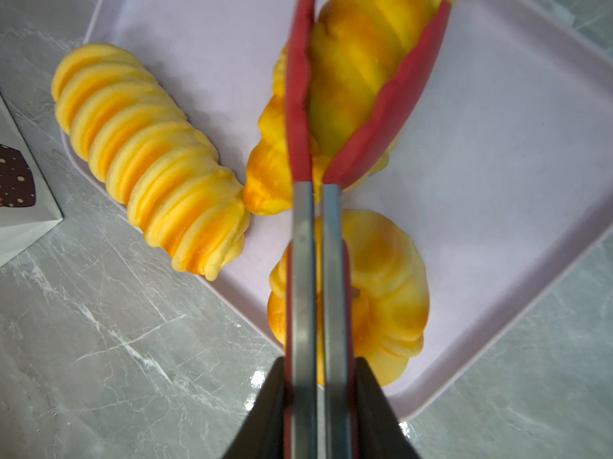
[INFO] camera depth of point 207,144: 161 millimetres
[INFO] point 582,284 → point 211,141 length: 235 millimetres
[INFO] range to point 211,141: 177 millimetres
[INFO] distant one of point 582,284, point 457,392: point 457,392
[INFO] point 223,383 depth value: 213 millimetres
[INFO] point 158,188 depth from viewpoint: 146 millimetres
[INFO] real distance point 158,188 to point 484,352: 206 millimetres
